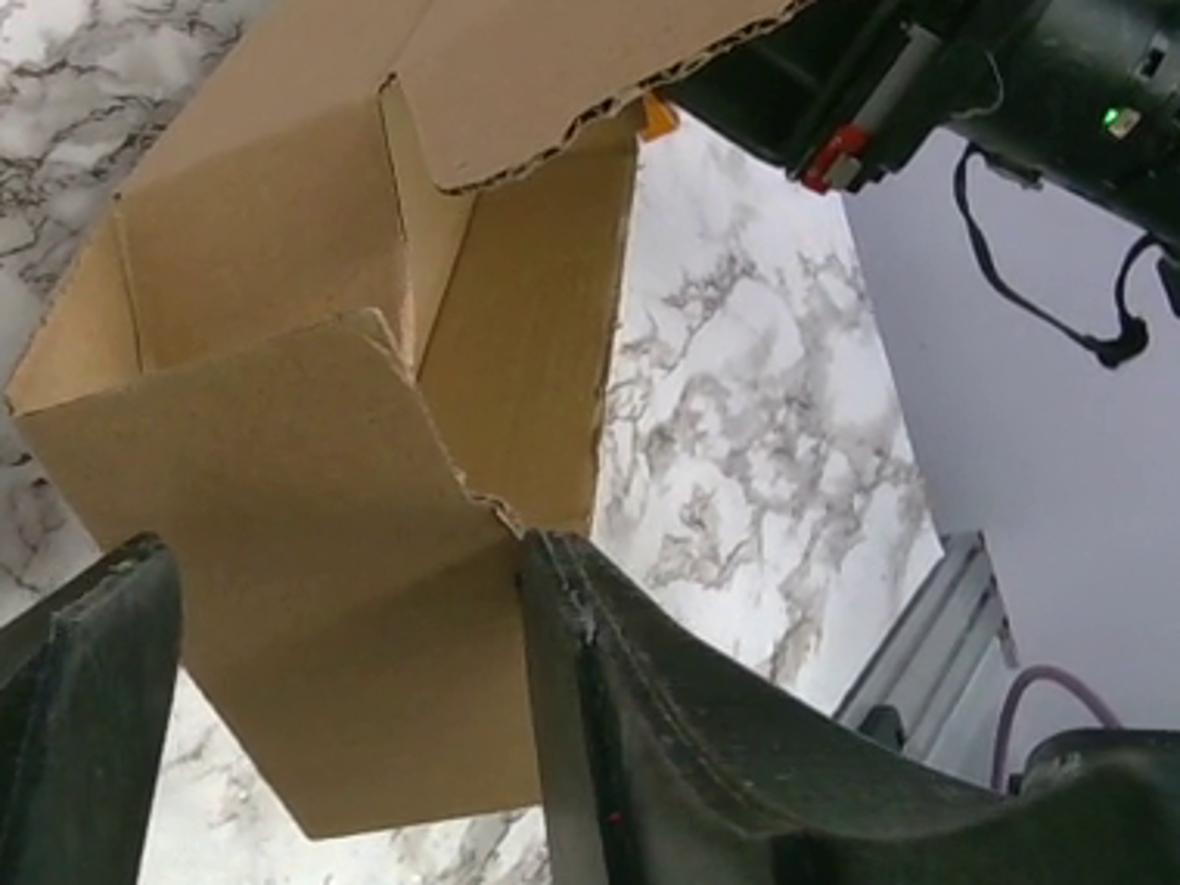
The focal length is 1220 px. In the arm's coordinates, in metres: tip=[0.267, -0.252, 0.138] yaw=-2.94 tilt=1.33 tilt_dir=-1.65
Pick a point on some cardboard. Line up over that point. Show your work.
Cardboard: at (318, 358)
Spot straight below the gripper: (304, 567)
Error right in the picture ≈ -0.014 m
Error up in the picture ≈ 0.019 m
Picture right, in the arm's axes = (cos(yaw), sin(yaw)) = (cos(-2.94), sin(-2.94)) = (-0.980, -0.200)
Picture up, in the arm's axes = (-sin(yaw), cos(yaw)) = (0.200, -0.980)
Move = error right · picture right + error up · picture up = -0.014 · (-0.980, -0.200) + 0.019 · (0.200, -0.980) = (0.018, -0.016) m
Goal = tip + move = (0.267, -0.252) + (0.018, -0.016) = (0.285, -0.268) m
Length of the move = √(0.018² + (-0.016)²) = 0.024 m
Lined up before the move (within 0.02 m)? 0.024 ≥ 0.02, so no
